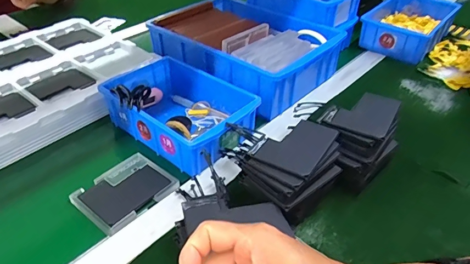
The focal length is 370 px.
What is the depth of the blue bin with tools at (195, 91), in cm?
52.6
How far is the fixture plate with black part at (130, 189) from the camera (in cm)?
44.5
